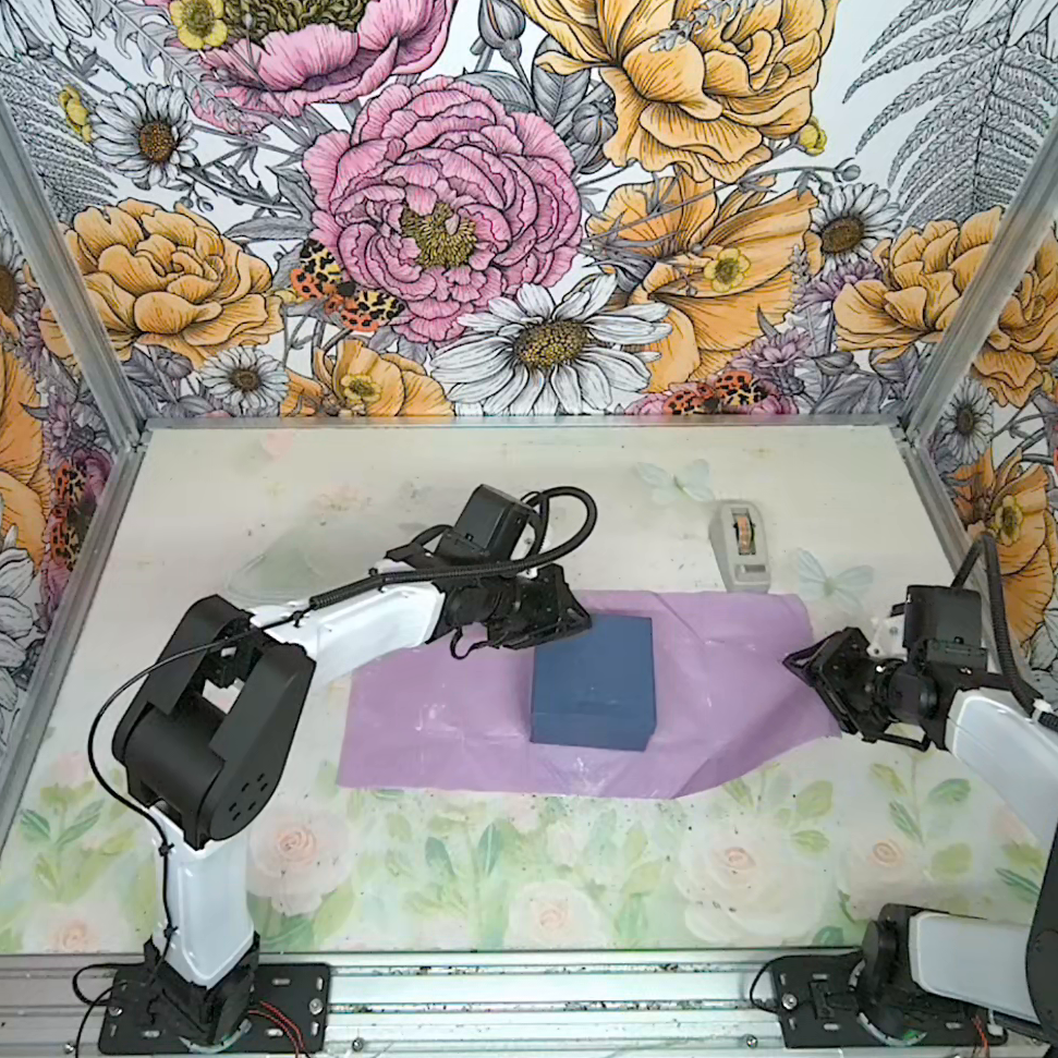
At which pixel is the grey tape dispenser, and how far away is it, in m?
(738, 525), 1.061 m
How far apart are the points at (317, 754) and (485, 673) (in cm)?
20.8
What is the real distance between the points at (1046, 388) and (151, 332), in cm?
117.0
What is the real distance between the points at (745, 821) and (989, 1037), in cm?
26.2
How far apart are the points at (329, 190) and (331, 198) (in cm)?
1.1
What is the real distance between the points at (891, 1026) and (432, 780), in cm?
47.5
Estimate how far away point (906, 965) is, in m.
0.658
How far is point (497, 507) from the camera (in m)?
0.752
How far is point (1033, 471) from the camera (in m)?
1.033
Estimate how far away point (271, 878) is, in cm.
83.0
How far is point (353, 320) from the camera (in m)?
1.151
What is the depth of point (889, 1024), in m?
0.707
